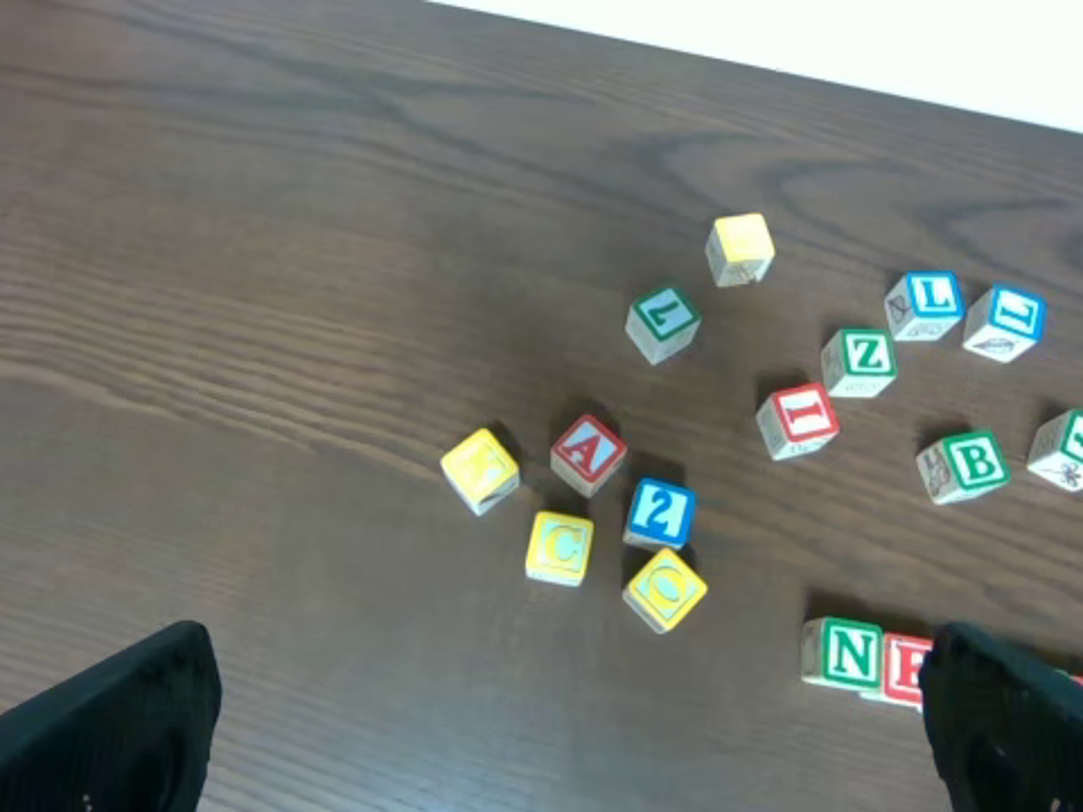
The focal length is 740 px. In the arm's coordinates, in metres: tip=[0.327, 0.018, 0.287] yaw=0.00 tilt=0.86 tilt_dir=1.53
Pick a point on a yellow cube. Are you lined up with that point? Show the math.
Yellow cube: at (666, 587)
Where the gripper would land if it went straight down: (527, 702)
Offset right in the image: about 0.067 m
Offset up in the image: about 0.053 m
Image right, in the arm's axes = (cos(yaw), sin(yaw)) = (cos(0.00), sin(0.00)) = (1.000, 0.000)
Image up, in the arm's axes = (-sin(yaw), cos(yaw)) = (0.000, 1.000)
Move = offset right * image right + offset up * image up = 0.067 * (1.000, 0.000) + 0.053 * (0.000, 1.000) = (0.067, 0.053) m
Goal = tip + move = (0.327, 0.018) + (0.067, 0.053) = (0.394, 0.071) m
Length of the move = sqrt(0.067^2 + 0.053^2) = 0.085 m
Lined up (within 0.02 m)? 0.085 >= 0.02, so no
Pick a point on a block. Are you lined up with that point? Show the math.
Block: at (1007, 312)
Where the gripper would land if it went straight down: (527, 702)
Offset right in the image: about 0.273 m
Offset up in the image: about 0.213 m
Image right, in the arm's axes = (cos(yaw), sin(yaw)) = (cos(0.00), sin(0.00)) = (1.000, 0.000)
Image up, in the arm's axes = (-sin(yaw), cos(yaw)) = (0.000, 1.000)
Move = offset right * image right + offset up * image up = 0.273 * (1.000, 0.000) + 0.213 * (0.000, 1.000) = (0.273, 0.213) m
Goal = tip + move = (0.327, 0.018) + (0.273, 0.213) = (0.600, 0.231) m
Length of the move = sqrt(0.273^2 + 0.213^2) = 0.346 m
Lined up (within 0.02 m)? 0.346 >= 0.02, so no
